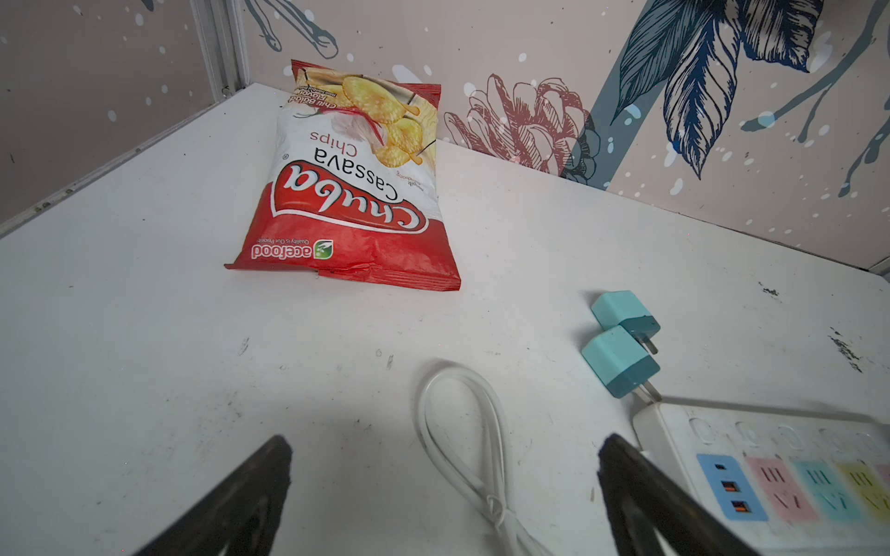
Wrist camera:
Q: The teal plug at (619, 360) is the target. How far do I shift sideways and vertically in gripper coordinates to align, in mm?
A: right: 144, down: 84
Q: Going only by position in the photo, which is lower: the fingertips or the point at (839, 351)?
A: the fingertips
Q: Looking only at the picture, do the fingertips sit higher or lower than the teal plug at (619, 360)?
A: lower
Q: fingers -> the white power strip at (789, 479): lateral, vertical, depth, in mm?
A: right: 238, down: 127, forward: 67
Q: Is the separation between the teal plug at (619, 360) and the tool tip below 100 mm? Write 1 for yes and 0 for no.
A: 0
